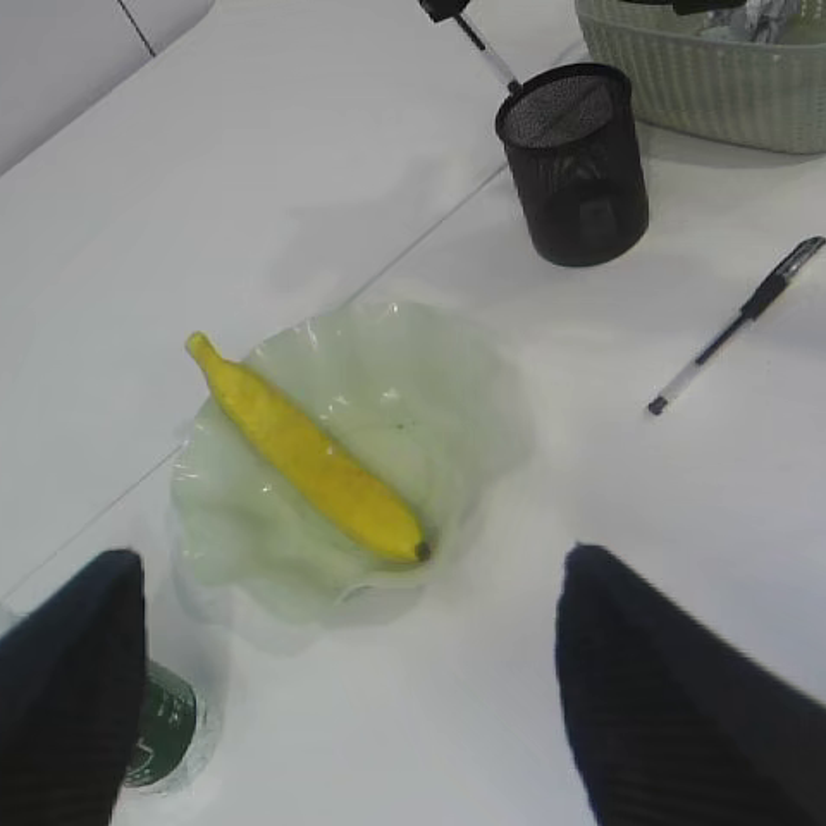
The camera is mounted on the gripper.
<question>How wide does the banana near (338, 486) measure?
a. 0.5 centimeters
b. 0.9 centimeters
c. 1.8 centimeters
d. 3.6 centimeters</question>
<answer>d</answer>
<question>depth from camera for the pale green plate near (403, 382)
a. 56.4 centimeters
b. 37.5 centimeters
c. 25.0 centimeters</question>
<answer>a</answer>
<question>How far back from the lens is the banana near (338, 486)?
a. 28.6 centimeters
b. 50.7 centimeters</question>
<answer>b</answer>
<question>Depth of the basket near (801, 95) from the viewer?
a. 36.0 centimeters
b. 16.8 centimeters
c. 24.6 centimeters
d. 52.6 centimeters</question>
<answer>d</answer>
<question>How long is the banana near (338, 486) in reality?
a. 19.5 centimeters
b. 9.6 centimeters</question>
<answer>a</answer>
